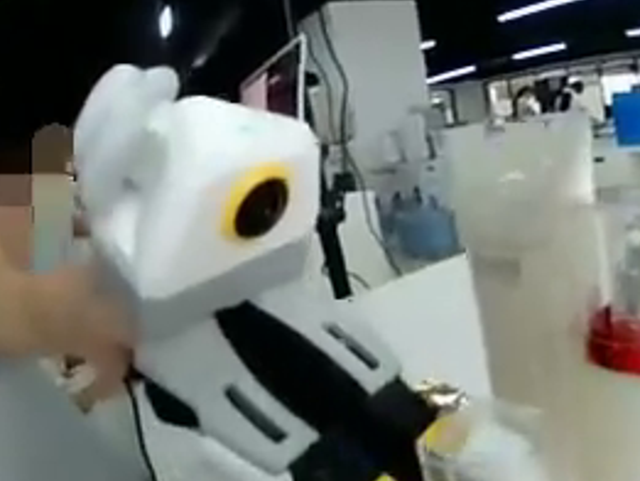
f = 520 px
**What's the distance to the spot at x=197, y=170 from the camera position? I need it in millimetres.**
Depth: 133 millimetres.

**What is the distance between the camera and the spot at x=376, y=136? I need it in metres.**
It's roughly 4.411 metres from the lens.

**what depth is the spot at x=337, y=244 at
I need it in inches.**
It's roughly 35.1 inches from the lens.

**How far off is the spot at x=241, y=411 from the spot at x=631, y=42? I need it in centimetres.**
Close to 580.7 centimetres.

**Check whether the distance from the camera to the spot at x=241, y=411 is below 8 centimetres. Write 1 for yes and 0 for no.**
0

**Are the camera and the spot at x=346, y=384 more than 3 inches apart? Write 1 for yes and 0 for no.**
1

